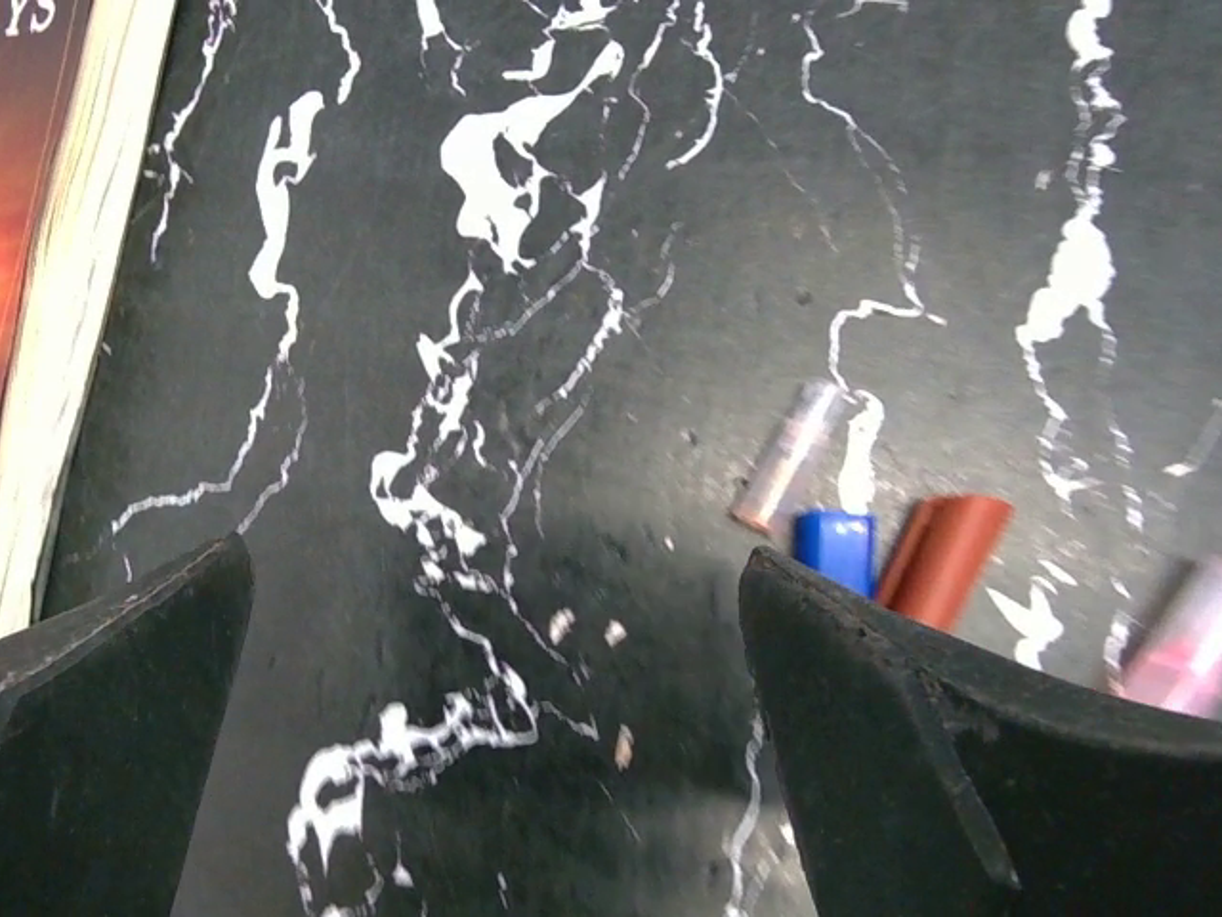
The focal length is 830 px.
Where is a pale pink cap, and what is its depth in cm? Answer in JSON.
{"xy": [789, 455], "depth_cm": 16.8}
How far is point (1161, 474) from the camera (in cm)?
16.1
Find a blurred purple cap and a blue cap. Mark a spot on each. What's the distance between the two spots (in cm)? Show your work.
Blurred purple cap: pixel (1215, 631), depth ≈ 15.1 cm
Blue cap: pixel (835, 549), depth ≈ 16.1 cm
Gap across the image ≈ 6.9 cm
Depth gap = 16.1 - 15.1 = 1.0 cm
Distance = sqrt(gap across the image^2 + depth gap^2) = sqrt(6.9^2 + 1.0^2) = 7.0 cm
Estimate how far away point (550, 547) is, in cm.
18.1
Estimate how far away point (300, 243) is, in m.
0.200
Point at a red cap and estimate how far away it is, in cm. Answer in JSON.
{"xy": [948, 558], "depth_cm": 15.7}
